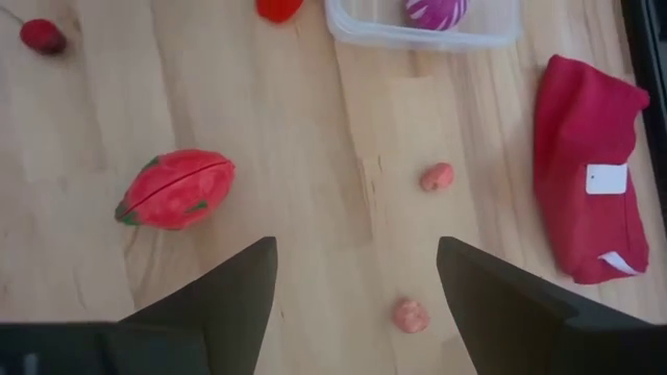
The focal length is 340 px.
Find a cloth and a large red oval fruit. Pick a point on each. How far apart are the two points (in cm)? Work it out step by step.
Cloth: at (589, 107), depth ~ 33.2 cm
Large red oval fruit: at (179, 188), depth ~ 20.2 cm
Offset in the image plane ~ 35.8 cm
Depth offset = 33.2 - 20.2 = 13.0 cm
Total distance = sqrt(offset in the image plane**2 + depth offset**2) = sqrt(35.8**2 + 13.0**2) = 38.1 cm
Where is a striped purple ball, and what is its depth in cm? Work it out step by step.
Position in the image: (441, 19)
Edges: (408, 15), (464, 15)
Size in pixels = 464 - 408 = 56 px
Physical size ~ 4.9 cm
Depth = focal length * physical size / size in pixels = 340 * 4.9 / 56 = 29.8 cm
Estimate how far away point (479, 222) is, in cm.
32.8
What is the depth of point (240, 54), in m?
0.26
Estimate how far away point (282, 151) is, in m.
0.27
